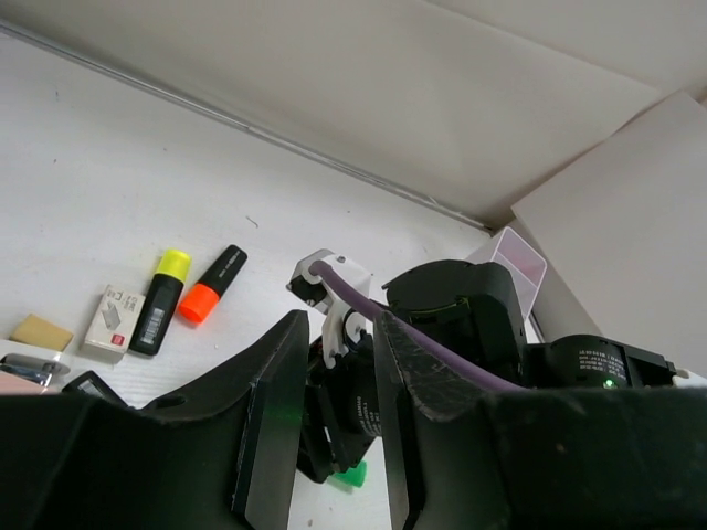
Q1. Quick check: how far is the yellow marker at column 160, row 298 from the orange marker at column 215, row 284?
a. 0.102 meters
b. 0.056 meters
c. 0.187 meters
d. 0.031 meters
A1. b

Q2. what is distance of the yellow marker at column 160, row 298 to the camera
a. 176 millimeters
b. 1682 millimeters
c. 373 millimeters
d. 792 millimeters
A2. c

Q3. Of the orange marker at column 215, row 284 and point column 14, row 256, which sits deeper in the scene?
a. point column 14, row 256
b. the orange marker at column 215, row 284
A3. b

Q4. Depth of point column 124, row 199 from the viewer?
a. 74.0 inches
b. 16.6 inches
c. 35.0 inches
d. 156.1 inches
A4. b

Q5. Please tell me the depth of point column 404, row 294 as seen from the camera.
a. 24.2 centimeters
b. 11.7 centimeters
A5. a

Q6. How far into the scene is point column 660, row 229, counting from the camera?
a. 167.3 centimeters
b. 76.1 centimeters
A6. b

